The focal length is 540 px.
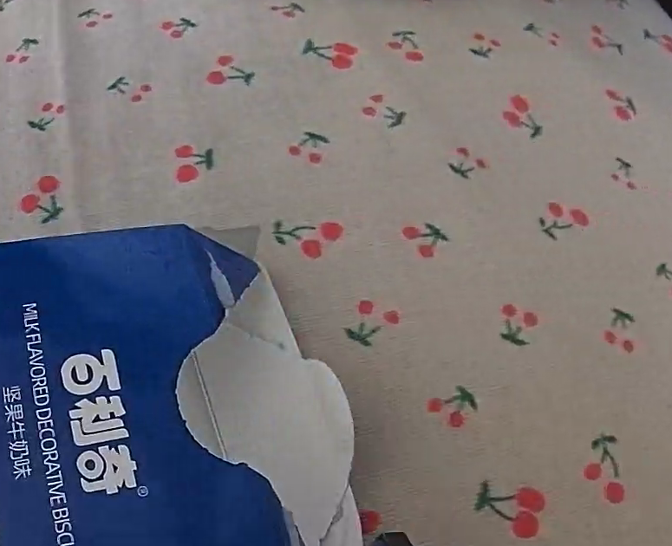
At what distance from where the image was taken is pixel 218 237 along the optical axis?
0.15 m

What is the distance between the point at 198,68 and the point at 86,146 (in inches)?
1.72

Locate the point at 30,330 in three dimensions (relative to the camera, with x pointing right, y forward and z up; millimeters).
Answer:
(-56, 102, -10)

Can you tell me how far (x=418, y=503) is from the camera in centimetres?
12.3

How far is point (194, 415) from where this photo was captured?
10.1 cm

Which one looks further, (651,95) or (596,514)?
(651,95)

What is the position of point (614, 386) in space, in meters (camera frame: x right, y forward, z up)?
(0.072, 0.143, -0.026)

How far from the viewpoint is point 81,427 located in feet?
0.31

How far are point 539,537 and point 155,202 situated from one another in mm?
123

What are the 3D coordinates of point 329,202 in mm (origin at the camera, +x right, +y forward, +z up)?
(-1, 157, 18)

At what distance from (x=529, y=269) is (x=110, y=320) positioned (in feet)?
0.34

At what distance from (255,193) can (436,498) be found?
0.283 feet

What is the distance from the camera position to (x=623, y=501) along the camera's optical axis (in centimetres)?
12.9

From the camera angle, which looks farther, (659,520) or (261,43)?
(261,43)

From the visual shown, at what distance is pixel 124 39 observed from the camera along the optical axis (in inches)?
7.22

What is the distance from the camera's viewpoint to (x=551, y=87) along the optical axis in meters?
0.19

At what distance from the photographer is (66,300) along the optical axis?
108mm

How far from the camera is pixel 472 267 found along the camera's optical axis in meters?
0.15

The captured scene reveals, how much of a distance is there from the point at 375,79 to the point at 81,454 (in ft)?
0.46
